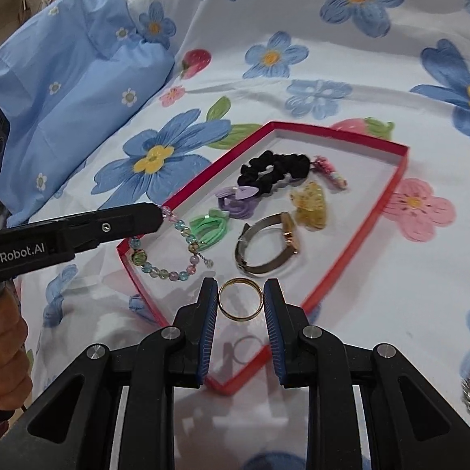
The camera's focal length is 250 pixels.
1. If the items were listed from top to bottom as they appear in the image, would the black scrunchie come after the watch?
no
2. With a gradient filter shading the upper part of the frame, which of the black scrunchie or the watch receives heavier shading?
the black scrunchie
